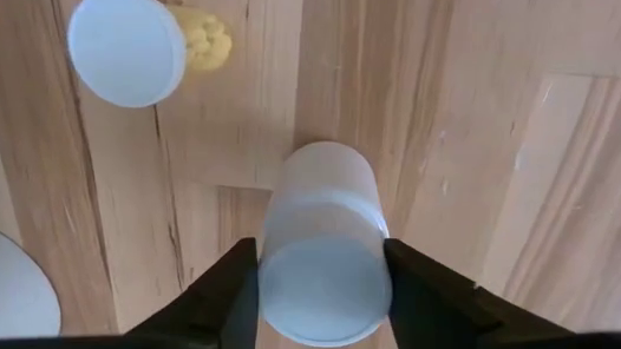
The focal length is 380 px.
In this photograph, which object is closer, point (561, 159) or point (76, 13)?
point (76, 13)

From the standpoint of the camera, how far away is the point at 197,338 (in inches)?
2.17

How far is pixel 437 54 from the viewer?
142 mm

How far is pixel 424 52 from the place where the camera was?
0.142 metres

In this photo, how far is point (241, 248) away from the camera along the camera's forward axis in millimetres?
99

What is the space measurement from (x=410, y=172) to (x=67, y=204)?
0.503 ft

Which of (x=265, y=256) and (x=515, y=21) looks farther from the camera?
(x=515, y=21)

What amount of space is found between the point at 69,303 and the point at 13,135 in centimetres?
9.0

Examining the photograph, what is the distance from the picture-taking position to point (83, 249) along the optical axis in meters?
0.178

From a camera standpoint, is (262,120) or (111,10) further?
(262,120)

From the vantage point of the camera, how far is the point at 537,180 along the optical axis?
0.514 ft

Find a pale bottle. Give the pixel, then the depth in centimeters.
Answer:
(324,245), 8.8 centimeters

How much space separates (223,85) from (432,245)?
0.111 m

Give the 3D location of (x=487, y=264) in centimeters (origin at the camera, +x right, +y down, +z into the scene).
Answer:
(7.7, 4.0, 17.0)

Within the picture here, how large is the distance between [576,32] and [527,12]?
0.019 meters

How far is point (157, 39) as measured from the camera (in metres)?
0.085

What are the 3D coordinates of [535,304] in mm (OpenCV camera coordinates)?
(102, 59, 176)

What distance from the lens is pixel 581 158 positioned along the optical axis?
0.153 metres
